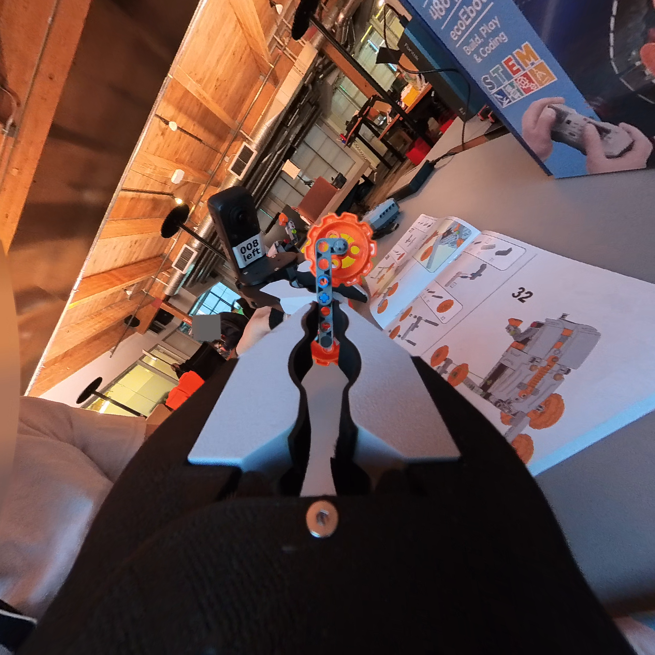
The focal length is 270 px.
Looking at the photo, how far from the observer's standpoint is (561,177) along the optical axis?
196 millimetres

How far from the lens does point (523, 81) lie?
149 millimetres

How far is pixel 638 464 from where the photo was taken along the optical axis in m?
0.09

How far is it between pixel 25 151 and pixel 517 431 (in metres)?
3.79

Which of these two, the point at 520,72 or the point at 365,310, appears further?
the point at 365,310

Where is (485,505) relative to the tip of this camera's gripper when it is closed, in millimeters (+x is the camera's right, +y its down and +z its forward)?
(33, 49, -98)

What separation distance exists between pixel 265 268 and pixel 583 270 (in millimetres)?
261

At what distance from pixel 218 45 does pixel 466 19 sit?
19.768 feet

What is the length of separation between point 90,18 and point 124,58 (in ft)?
0.95

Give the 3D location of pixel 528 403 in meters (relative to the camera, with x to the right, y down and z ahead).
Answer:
(0.090, 0.034, 0.123)

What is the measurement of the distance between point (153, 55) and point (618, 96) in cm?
323.6

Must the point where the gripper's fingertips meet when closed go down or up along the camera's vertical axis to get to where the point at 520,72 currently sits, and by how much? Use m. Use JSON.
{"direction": "up", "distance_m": 0.122}

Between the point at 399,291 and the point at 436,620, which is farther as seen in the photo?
the point at 399,291

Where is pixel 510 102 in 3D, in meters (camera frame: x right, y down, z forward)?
(0.112, -0.137, 0.168)

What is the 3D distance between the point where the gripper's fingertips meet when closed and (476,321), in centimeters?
10.3

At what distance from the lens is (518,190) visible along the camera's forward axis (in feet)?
0.77

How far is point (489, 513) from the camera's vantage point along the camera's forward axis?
0.05m

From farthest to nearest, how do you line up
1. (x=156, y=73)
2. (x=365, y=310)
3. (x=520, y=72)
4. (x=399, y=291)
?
(x=156, y=73) → (x=365, y=310) → (x=399, y=291) → (x=520, y=72)

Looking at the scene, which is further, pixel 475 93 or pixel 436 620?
pixel 475 93

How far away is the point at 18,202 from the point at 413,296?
12.478ft

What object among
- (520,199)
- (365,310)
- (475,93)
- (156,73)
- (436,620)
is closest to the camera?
(436,620)

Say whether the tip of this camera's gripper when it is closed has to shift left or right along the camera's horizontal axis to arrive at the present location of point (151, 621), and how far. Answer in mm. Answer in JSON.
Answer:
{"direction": "left", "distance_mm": 24}

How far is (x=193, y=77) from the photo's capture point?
416.0 centimetres

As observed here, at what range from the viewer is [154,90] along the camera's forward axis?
2235 mm

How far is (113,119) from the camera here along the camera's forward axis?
7.551 ft

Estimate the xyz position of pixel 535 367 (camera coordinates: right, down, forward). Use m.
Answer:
(0.099, 0.019, 0.130)

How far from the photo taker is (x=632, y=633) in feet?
0.22
